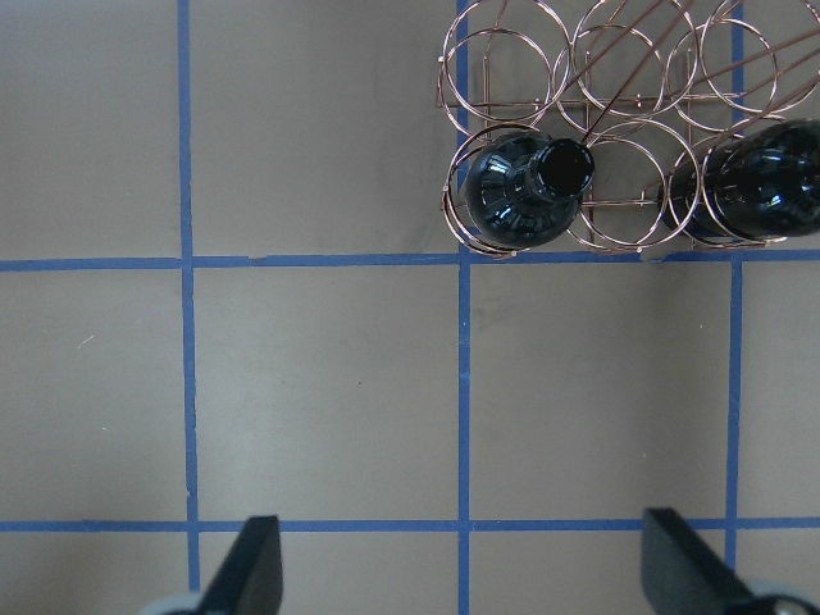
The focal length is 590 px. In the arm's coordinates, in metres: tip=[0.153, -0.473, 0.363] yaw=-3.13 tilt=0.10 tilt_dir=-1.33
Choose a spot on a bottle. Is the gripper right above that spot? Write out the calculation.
Bottle: pixel (528, 180)
Where the gripper would land: (438, 375)
Gap right in the picture: about 0.041 m
Gap up in the picture: about 0.120 m
Picture right, in the arm's axes = (cos(yaw), sin(yaw)) = (cos(-3.13), sin(-3.13)) = (-1.000, -0.012)
Picture up, in the arm's axes = (-sin(yaw), cos(yaw)) = (0.012, -1.000)
Move = gap right * picture right + gap up * picture up = 0.041 * (-1.000, -0.012) + 0.120 * (0.012, -1.000) = (-0.040, -0.120) m
Goal = tip + move = (0.153, -0.473) + (-0.040, -0.120) = (0.113, -0.593) m
Length of the move = sqrt((-0.040)^2 + (-0.120)^2) = 0.126 m
Lined up (within 0.02 m)? 0.126 >= 0.02, so no
